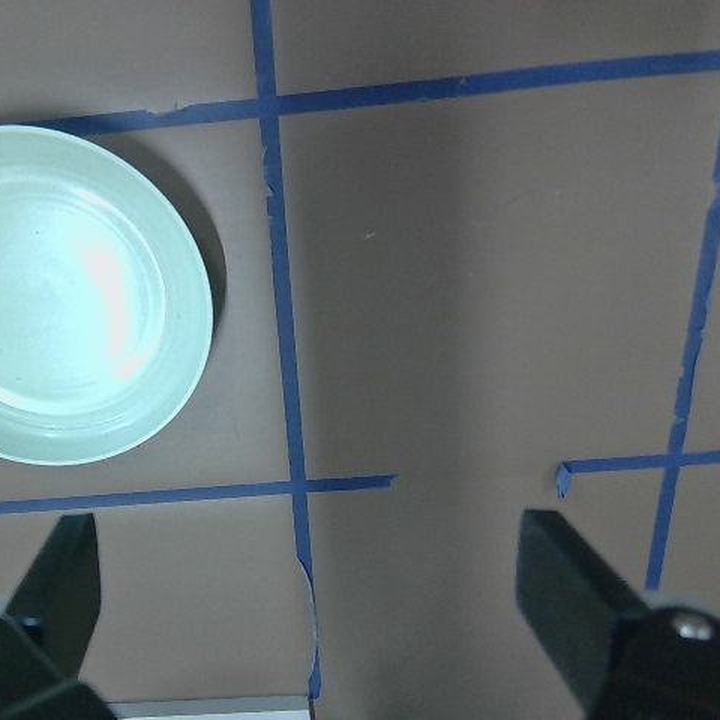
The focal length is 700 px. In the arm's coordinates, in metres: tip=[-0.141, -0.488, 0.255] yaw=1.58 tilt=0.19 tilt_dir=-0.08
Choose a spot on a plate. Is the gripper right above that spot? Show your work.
Plate: at (32, 288)
Going straight down, the gripper lands at: (292, 252)
Gap right in the picture ≈ -0.148 m
Gap up in the picture ≈ -0.017 m
Picture right, in the arm's axes = (cos(yaw), sin(yaw)) = (cos(1.58), sin(1.58)) = (-0.009, 1.000)
Picture up, in the arm's axes = (-sin(yaw), cos(yaw)) = (-1.000, -0.009)
Move = gap right × picture right + gap up × picture up = -0.148 × (-0.009, 1.000) + (-0.017) × (-1.000, -0.009) = (0.018, -0.148) m
Goal = tip + move = (-0.141, -0.488) + (0.018, -0.148) = (-0.123, -0.636) m
Distance to move = √(0.018² + (-0.148)²) = 0.149 m
Lined up (within 0.02 m)? 0.149 ≥ 0.02, so no
